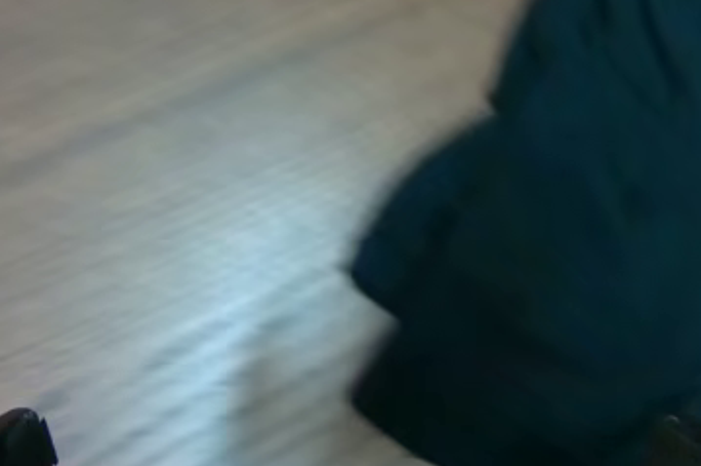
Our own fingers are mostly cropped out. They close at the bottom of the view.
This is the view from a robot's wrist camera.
How much distance separates the camera from the black fabric seen at x=678, y=244 in centimetres? No need to be exact. 24 cm
How far do the fingertips need to slide left or right to match up with the black fabric seen at x=678, y=244 in centimetres? No need to be exact. right: 12 cm
